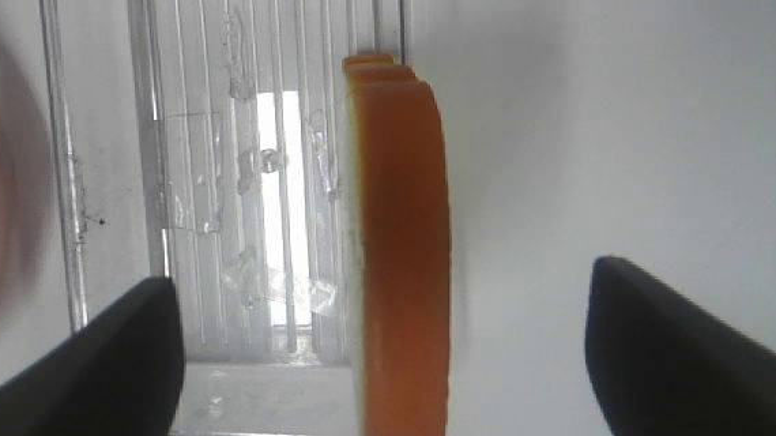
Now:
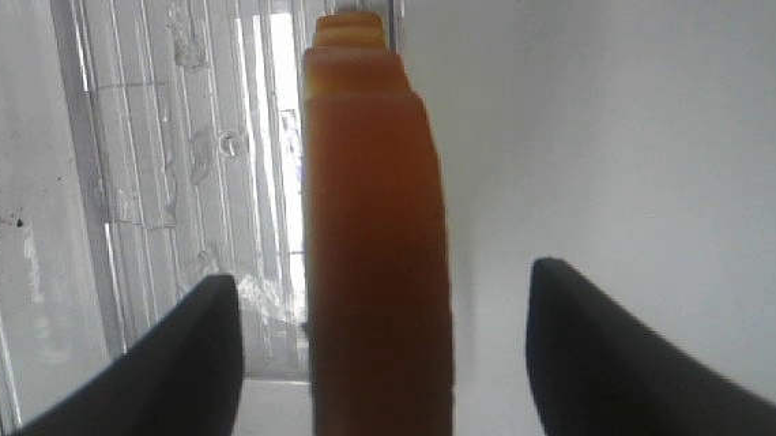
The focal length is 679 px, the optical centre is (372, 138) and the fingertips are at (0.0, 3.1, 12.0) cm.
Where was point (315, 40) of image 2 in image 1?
[343, 71]
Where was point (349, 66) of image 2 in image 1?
[374, 70]
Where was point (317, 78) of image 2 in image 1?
[352, 79]
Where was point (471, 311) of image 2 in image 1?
[466, 303]
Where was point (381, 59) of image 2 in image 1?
[397, 68]
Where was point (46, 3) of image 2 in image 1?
[129, 51]
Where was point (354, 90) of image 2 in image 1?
[380, 81]
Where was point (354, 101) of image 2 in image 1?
[381, 86]
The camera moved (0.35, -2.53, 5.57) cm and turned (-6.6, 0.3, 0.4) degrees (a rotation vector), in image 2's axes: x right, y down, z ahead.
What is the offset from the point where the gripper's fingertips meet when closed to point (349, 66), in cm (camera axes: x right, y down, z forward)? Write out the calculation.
In image 1: (374, 70)
Lens distortion: small
With the camera's turn undone = (374, 70) rotated by (6.6, -0.3, -0.4) degrees = (370, -10)
Disparity in y = -10 - 66 = -76 px
Pixels from centre = -10 - 138 = -148 px
Depth = (focal length * move down - pixels from centre * move ahead) / disparity = (679 * (-2.53) - (-148) * 5.57) / (-76) = (-1717.87 - (-824.36)) / (-76) = -893.51 / (-76) = 11.8 cm
Right of the camera = (x - centre x) * depth / focal length = (349 - 372) * 11.8 / 679 = -0.4 cm
Down from the camera = (y - centre y) * depth / focal length = (66 - 138) * 11.8 / 679 = -1.3 cm
From the fingertips = (right, down, depth) - fingertips = (-0.4, -1.3, 11.8) - (0.0, 3.1, 12.0) = (-0.4, -4.4, -0.2) cm
If I closed now, would that point be between the fingertips? no
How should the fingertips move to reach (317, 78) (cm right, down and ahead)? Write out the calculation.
In image 1: (352, 79)
Lens distortion: small
With the camera's turn undone = (352, 79) rotated by (6.6, -0.3, -0.4) degrees = (347, -1)
Disparity in y = -1 - 78 = -79 px
Pixels from centre = -1 - 138 = -139 px
Depth = (focal length * move down - pixels from centre * move ahead) / disparity = (679 * (-2.53) - (-139) * 5.57) / (-79) = (-1717.87 - (-774.23)) / (-79) = -943.64 / (-79) = 11.9 cm
Right of the camera = (x - centre x) * depth / focal length = (317 - 372) * 11.9 / 679 = -1.0 cm
Down from the camera = (y - centre y) * depth / focal length = (78 - 138) * 11.9 / 679 = -1.1 cm
From the fingertips = (right, down, depth) - fingertips = (-1.0, -1.1, 11.9) - (0.0, 3.1, 12.0) = (-1.0, -4.2, -0.1) cm
If I closed now, would that point be between the fingertips? no
